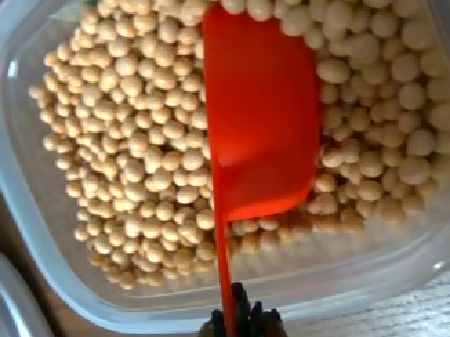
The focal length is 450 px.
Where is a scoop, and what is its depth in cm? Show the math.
Location: (258, 65)
Opposite edges: (213, 173), (315, 166)
Apparent size = √((315 - 213)² + (173 - 166)²) = 102 px
Actual size ≈ 2.6 cm
Distance = focal length × actual size / apparent size = 450 × 2.6 / 102 = 11.5 cm
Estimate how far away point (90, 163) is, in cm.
16.8
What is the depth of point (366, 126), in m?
0.113
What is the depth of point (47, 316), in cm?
31.2
